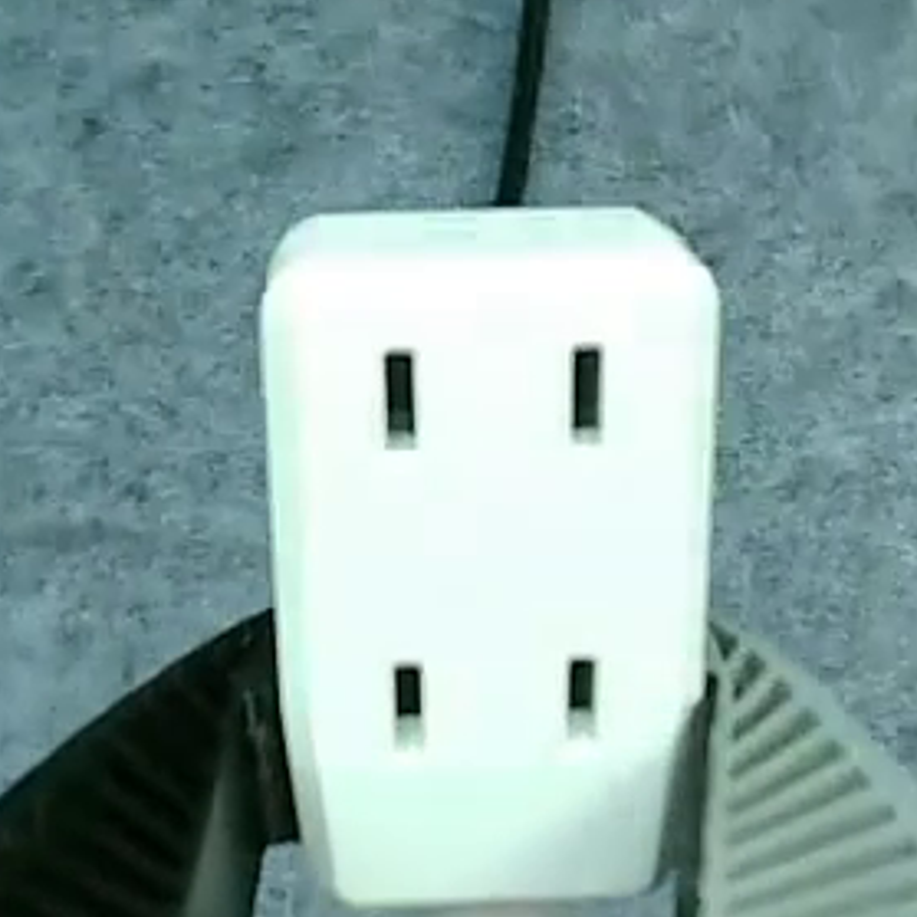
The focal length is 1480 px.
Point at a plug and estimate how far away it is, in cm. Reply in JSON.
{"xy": [484, 376], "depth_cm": 10.6}
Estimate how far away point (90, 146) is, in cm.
19.0
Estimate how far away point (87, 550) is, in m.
0.21
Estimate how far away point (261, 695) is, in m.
0.12
